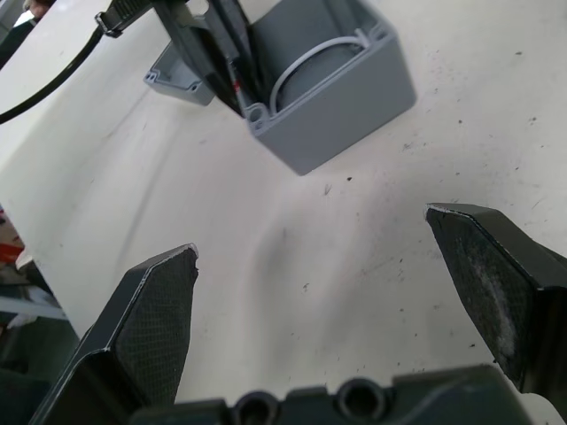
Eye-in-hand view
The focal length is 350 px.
Estimate how far the spot at (121,314) lies from the spot at (215,33) in the physical scene. Round it. Write numbers in words.
Fifteen centimetres.
The spot at (202,145) — depth? Round it. Write numbers in words.
Twenty-two centimetres.
Please identify which of the spot at (499,225) and the spot at (203,44) is nearest the camera.
The spot at (499,225).
What's the z-distance of the spot at (396,352) from the camera? Round it. Write numbers in words.
Twelve centimetres.
What distance separates the spot at (215,33) from the camera? Round it. Write numbers in words.
Seventeen centimetres.
